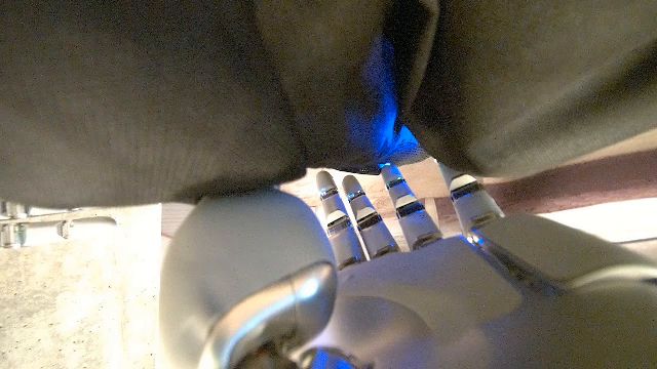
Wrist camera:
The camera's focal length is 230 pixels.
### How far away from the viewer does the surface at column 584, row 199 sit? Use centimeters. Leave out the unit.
19

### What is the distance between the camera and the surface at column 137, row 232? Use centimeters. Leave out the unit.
67

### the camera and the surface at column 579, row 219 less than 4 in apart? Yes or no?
No.

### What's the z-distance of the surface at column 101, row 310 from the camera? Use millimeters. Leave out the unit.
580

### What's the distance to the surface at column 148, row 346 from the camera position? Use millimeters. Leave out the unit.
646

